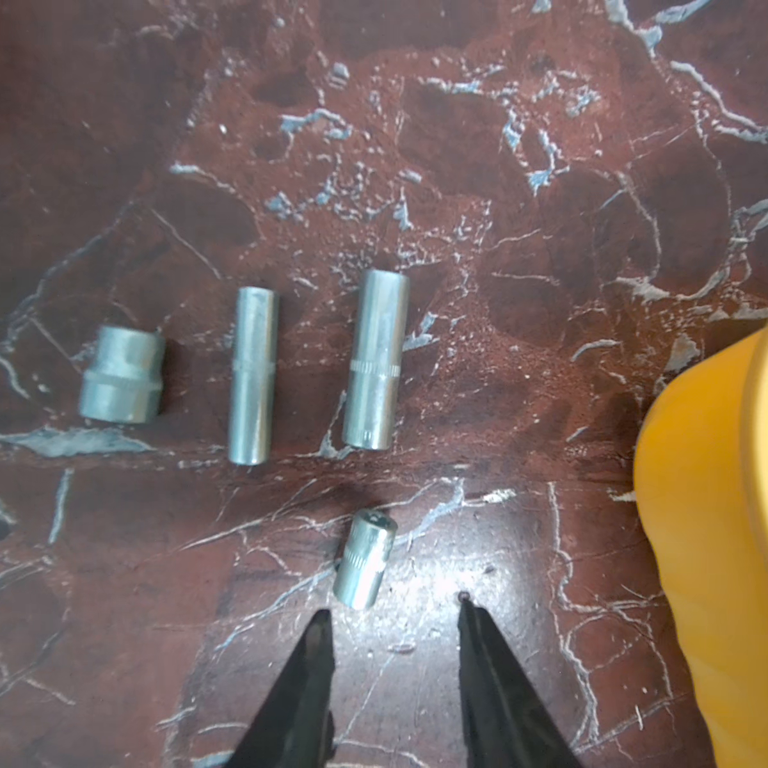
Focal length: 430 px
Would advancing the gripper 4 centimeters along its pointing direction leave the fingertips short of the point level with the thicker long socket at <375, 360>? yes
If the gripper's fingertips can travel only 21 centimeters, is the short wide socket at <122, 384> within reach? yes
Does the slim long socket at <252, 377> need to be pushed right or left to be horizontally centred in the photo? right
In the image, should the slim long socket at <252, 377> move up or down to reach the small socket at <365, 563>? down
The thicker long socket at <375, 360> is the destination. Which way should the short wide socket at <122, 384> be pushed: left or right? right
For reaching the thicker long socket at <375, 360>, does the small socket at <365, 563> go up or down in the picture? up
